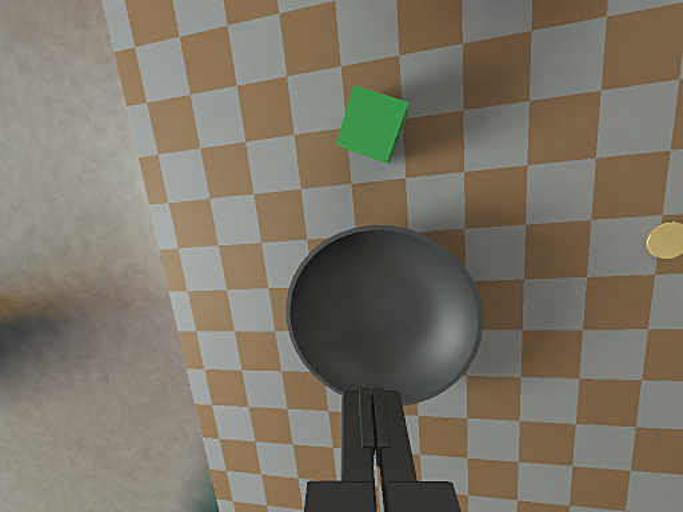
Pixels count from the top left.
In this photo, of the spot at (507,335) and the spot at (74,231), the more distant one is the spot at (74,231).
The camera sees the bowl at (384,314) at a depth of 21.7 cm.
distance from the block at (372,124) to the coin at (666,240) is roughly 18.4 cm
